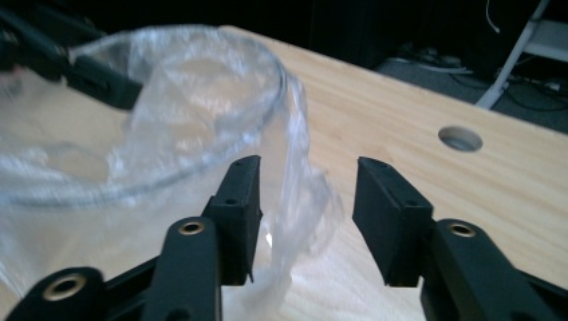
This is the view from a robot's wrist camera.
Input: How far would I have to move to get from the point at [418, 35] to the point at [314, 43] in a straight line? Report lengths in m.
Output: about 0.89 metres
Input: How far away does the point at [476, 68] sit from the point where this was shot? Report lengths in m.
Output: about 1.69 metres
Input: Estimate the distance from the camera to the point at [314, 43]. Report lengths in m.
Output: about 1.48 metres
Input: how much further is the point at [335, 35] than the point at [457, 104] from the cam
Report lengths in m.
Output: about 1.04 metres
Input: Distance from camera to the point at [527, 224] minus distance to the point at [375, 205]: what is it? Report lengths in m.
Output: about 0.18 metres
Input: If I'm looking through this camera, how far away is the point at [418, 35]? Report lengths in m.
Output: about 1.92 metres
Input: Please determine how far apart the point at [335, 35] and the point at [476, 68] are. Report lengths in m.
Output: about 0.90 metres
Input: If you measured straight from the point at [375, 205] to the point at [457, 104] with a ruler, what would you get? Report lengths in m.
Output: about 0.40 metres
